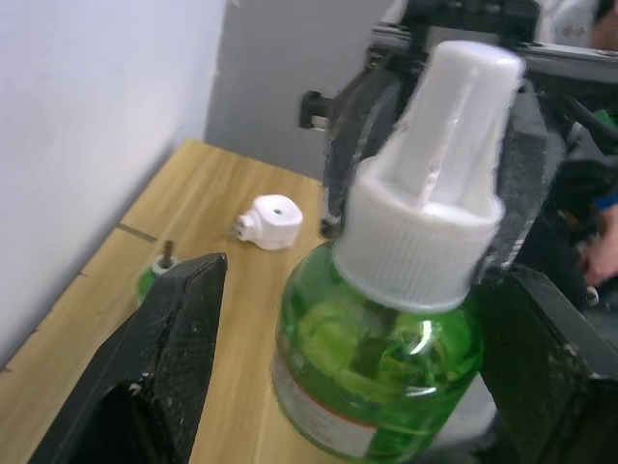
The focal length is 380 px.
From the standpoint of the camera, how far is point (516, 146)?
78mm

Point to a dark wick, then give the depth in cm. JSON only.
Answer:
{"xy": [168, 252], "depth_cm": 32.1}

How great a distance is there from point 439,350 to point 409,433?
22 mm

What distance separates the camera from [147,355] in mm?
60

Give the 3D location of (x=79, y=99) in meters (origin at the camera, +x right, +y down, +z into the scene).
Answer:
(-0.181, -0.104, 0.300)

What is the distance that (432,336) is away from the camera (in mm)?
74

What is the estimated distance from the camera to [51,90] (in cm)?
26.3

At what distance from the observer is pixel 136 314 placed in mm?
68

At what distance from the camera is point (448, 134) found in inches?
2.46

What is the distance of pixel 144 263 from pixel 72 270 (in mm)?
66

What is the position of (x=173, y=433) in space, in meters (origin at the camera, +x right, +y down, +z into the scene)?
(-0.023, 0.034, 0.064)

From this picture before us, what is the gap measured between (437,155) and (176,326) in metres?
0.05

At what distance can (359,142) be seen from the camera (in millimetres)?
84

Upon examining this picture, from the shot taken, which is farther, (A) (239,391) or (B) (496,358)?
(A) (239,391)

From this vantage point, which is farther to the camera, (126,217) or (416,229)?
(126,217)

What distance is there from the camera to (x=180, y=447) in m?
0.07

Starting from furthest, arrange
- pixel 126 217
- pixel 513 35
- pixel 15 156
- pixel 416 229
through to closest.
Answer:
pixel 126 217 > pixel 15 156 > pixel 513 35 > pixel 416 229

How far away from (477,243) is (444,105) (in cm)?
2.4
